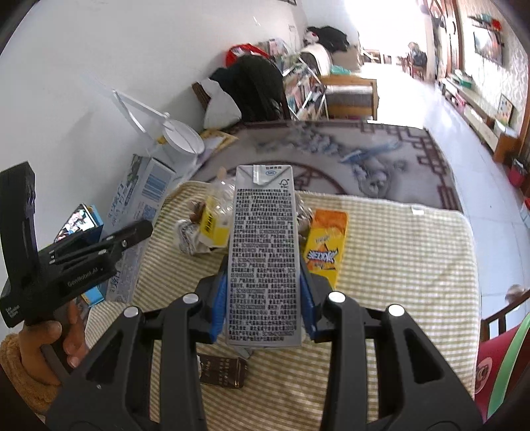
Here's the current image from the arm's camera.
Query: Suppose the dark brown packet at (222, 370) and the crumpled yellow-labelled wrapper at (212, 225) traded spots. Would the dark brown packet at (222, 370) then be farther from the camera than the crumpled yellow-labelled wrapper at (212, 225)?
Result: yes
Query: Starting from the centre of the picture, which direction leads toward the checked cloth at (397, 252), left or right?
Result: right
